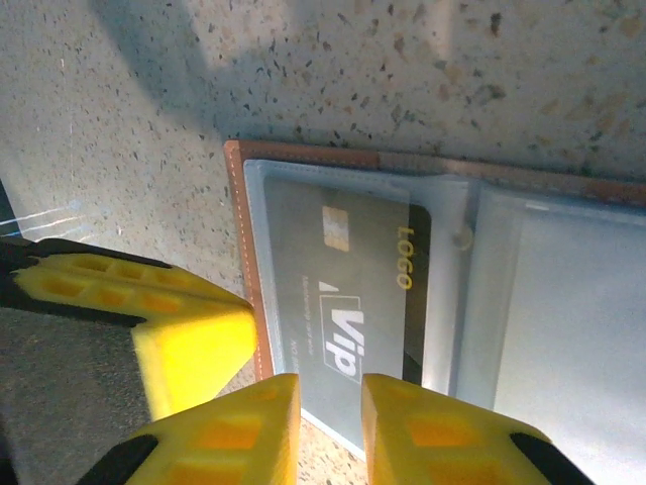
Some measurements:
Which is farther out, point column 40, row 422 or the speckled bench @ column 131, row 111? Answer: the speckled bench @ column 131, row 111
Measure point column 40, row 422 to the speckled bench @ column 131, row 111, straight line. Answer: about 5.3 inches
How far back from the lens is point column 525, row 212? Answer: about 3.1 inches
How far into the scene is point column 217, row 400, counting from the camera? Answer: about 3.0 inches
What is the distance between the camera and point column 418, row 223? Answer: about 3.7 inches
So how much further back is point column 406, row 355 than point column 630, row 410, then? Answer: about 1.3 inches
From the camera, how far is point column 473, row 182? Answer: about 3.3 inches
Give an estimate of the distance between point column 217, row 400 and point column 418, row 223. Answer: about 2.3 inches
